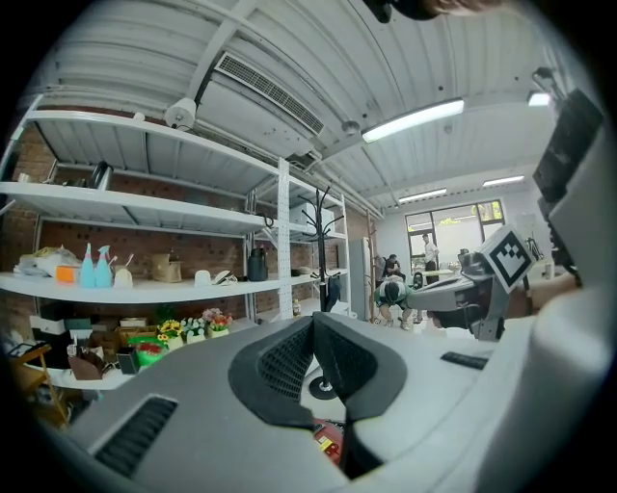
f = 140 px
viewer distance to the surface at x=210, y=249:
1.18 m
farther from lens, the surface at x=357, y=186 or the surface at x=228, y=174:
the surface at x=357, y=186
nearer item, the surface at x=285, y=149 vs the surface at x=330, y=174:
the surface at x=285, y=149
